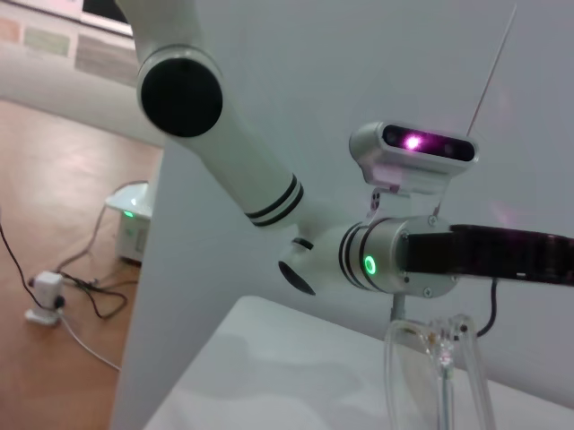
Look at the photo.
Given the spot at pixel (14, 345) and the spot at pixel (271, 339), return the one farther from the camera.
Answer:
The spot at pixel (14, 345).
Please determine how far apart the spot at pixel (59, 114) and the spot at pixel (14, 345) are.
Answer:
2032 mm.
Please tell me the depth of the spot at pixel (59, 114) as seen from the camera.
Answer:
3212 mm.
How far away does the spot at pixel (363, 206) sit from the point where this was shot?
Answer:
722 mm.
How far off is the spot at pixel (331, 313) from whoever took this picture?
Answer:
773 mm.
